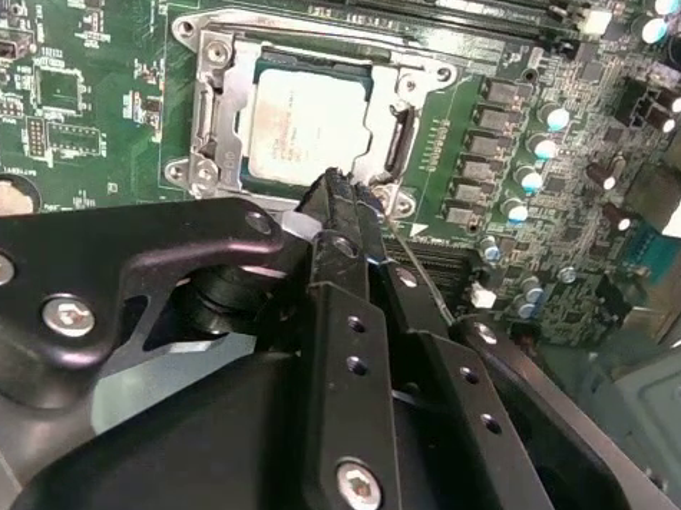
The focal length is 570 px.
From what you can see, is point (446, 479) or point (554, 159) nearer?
point (446, 479)

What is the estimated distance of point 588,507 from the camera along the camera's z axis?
0.093 m

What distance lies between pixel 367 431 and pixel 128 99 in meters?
0.176

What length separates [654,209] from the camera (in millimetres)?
226

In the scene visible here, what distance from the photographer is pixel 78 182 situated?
22.2 cm

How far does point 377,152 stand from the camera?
0.217m

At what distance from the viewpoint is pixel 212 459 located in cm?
6.5

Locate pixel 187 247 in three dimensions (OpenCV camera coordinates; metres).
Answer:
(-0.025, -0.001, 0.092)

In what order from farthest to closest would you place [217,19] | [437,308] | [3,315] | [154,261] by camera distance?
[217,19] > [437,308] > [154,261] > [3,315]

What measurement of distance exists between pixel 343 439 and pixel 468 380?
0.119ft

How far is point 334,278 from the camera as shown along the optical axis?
11.0 centimetres

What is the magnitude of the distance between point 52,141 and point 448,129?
15.3cm

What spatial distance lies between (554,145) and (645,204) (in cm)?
4.6

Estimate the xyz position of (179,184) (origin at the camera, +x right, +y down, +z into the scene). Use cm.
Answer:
(-6.5, -2.9, 22.4)

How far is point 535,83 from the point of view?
8.40 inches

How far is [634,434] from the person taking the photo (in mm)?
218

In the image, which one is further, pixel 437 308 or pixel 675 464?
pixel 675 464

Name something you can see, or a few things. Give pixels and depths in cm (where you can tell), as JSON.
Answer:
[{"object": "cpu cover", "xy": [212, 113], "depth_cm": 20.4}, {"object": "thin metal lever rod", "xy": [422, 272]}]
